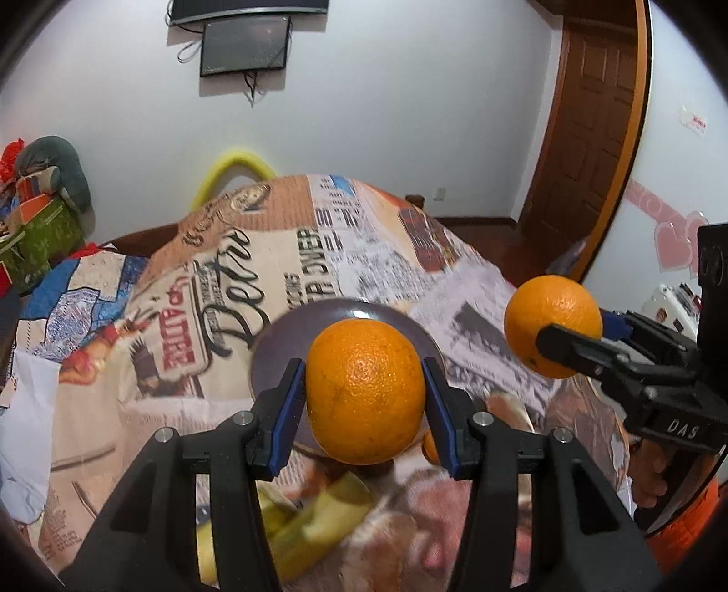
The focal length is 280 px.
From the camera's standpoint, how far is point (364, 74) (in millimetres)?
1100

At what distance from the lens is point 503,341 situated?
0.347m

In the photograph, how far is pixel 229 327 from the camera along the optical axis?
302 millimetres

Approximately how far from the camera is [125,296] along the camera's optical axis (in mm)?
572

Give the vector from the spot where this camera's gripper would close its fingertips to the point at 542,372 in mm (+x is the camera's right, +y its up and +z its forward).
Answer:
(104, -11, 4)

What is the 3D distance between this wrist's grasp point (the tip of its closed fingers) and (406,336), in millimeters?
187

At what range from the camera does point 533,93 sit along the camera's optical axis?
141.1 centimetres

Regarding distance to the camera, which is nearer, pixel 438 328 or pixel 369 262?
pixel 438 328

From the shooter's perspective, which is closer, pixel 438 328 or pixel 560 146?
pixel 438 328

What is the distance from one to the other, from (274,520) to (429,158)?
1804 mm

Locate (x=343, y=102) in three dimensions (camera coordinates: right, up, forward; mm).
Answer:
(-111, 968, 1177)

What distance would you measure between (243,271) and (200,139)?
1.116 metres

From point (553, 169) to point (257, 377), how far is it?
2297mm

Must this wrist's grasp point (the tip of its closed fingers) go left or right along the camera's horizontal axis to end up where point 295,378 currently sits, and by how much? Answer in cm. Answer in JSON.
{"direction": "left", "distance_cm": 2.6}

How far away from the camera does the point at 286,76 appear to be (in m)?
0.989

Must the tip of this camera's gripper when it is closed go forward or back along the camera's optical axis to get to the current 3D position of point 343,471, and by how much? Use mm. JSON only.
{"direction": "forward", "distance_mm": 67}

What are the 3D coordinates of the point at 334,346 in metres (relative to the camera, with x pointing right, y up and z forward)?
(-0.011, -0.019, 0.101)

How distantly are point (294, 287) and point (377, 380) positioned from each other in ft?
1.045

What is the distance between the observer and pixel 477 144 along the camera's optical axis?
1.604m

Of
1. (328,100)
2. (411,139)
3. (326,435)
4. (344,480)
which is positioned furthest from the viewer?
(411,139)

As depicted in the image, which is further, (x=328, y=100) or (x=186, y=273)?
(x=328, y=100)

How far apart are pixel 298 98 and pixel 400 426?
1.447 metres

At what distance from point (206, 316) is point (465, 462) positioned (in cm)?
33.9

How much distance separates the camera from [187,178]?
1111 millimetres

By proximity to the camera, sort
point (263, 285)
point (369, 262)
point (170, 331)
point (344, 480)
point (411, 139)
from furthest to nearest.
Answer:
point (411, 139) > point (369, 262) > point (263, 285) > point (170, 331) > point (344, 480)

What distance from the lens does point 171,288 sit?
0.366 m

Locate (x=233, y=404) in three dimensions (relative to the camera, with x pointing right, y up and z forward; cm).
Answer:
(-12.3, -10.3, 22.5)
